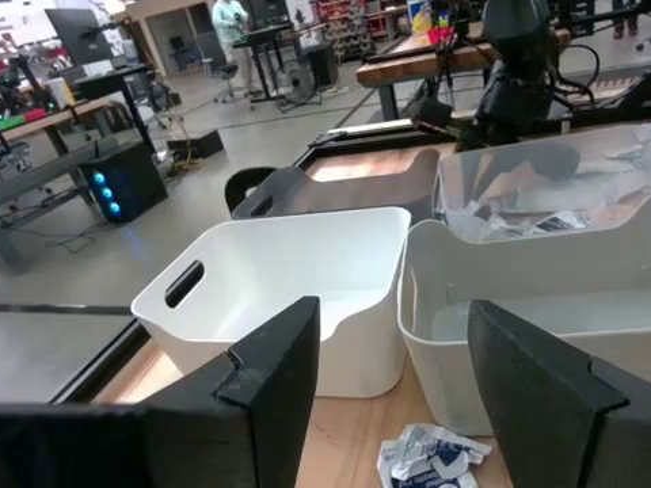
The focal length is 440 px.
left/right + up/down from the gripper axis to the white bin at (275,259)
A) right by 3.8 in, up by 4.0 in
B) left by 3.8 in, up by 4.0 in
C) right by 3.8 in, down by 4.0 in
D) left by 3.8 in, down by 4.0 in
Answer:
D) left by 3.8 in, down by 4.0 in
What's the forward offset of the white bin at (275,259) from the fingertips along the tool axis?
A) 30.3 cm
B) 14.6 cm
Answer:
A) 30.3 cm
